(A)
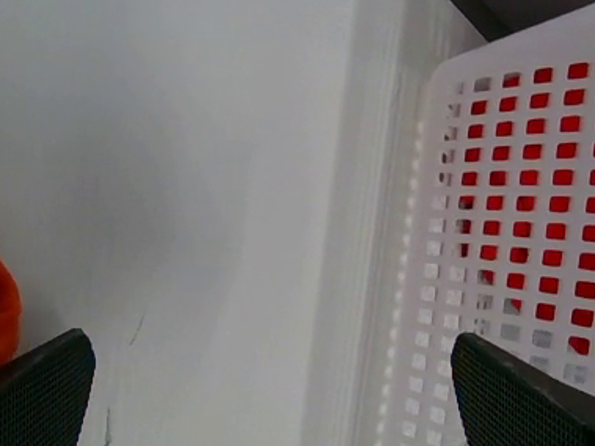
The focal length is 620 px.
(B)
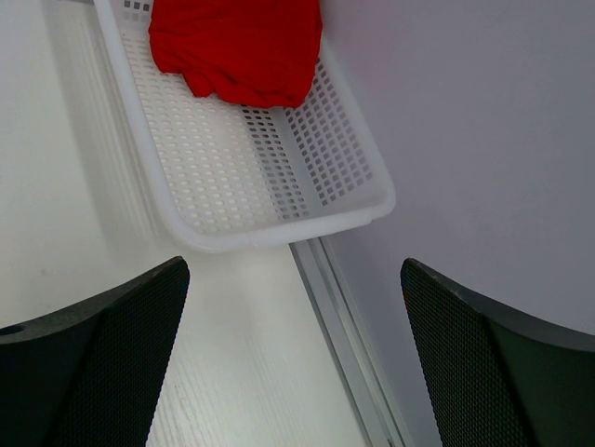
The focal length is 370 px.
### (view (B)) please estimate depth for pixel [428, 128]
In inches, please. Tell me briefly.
14.7 inches, roughly.

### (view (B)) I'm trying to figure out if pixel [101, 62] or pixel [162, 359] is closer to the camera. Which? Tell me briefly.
Going with pixel [162, 359].

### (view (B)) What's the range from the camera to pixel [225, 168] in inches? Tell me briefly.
16.4 inches from the camera.

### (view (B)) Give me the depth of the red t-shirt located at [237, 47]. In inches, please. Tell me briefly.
Estimated at 17.1 inches.

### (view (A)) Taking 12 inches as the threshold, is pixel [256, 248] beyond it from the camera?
no

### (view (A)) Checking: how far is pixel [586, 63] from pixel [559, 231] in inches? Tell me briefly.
It comes to 2.6 inches.

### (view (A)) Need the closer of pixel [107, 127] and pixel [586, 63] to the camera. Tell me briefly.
Looks like pixel [107, 127].

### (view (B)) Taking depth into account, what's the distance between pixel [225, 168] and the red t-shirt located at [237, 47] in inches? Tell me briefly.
They're about 5.9 inches apart.

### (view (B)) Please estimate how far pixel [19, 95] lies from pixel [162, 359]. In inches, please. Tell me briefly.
The distance is about 13.6 inches.

